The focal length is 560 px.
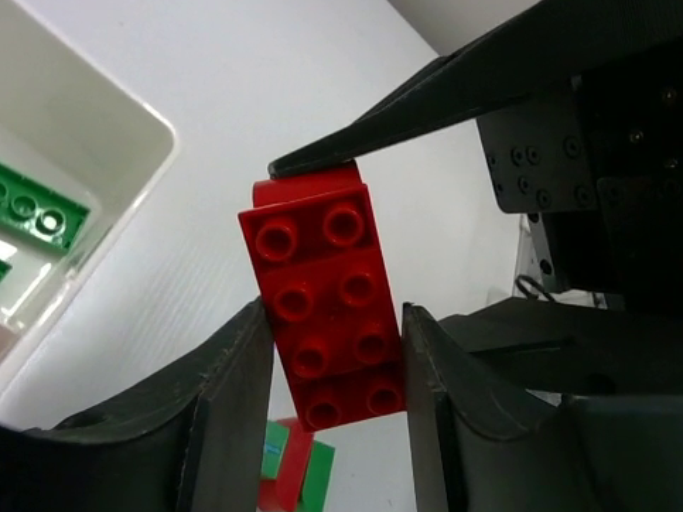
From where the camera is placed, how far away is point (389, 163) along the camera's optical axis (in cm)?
55.0

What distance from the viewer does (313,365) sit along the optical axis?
5.62 inches

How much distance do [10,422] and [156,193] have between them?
0.540 ft

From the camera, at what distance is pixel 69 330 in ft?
1.063

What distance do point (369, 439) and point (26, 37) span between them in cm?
34.8

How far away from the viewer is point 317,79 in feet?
1.706

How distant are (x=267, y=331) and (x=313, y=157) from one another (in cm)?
5.4

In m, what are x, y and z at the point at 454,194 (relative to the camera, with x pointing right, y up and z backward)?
(0.125, 0.068, -0.606)

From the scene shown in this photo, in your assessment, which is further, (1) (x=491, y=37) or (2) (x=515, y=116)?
(2) (x=515, y=116)

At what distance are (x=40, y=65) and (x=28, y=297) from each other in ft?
0.411

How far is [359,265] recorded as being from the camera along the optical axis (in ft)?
0.448

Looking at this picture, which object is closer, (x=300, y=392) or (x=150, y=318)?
(x=300, y=392)

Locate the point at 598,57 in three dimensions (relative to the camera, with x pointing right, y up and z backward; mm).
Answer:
(58, 45, -122)

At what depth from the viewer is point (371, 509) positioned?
16.43 inches

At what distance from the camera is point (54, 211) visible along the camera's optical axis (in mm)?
326

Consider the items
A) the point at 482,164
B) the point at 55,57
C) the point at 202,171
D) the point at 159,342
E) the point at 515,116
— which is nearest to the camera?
the point at 515,116

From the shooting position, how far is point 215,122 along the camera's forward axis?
0.432m

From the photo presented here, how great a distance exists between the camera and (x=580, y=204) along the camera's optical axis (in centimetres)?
16.4

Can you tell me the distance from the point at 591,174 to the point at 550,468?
134mm

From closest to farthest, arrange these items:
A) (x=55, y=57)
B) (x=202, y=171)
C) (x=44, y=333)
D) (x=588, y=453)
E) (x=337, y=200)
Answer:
1. (x=588, y=453)
2. (x=337, y=200)
3. (x=44, y=333)
4. (x=55, y=57)
5. (x=202, y=171)

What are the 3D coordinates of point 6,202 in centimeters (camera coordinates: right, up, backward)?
(-18.8, 3.0, -31.5)

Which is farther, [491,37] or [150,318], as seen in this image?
[150,318]

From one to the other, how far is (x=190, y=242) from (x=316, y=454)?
0.548ft
